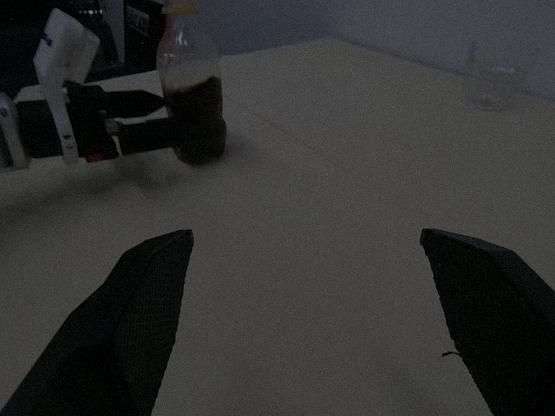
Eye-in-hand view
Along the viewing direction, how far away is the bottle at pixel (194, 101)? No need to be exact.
32cm.
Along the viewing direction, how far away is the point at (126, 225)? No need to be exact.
28cm.
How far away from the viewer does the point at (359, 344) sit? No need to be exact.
20cm.
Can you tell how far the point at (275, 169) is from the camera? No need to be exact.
35cm.
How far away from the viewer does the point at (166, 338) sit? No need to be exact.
8cm.
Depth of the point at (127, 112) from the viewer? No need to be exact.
36cm.
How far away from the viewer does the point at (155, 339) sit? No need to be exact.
7cm.
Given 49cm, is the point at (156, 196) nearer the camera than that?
Yes.
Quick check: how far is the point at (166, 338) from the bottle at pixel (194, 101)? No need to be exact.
28cm.
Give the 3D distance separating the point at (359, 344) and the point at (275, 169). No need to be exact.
20cm.
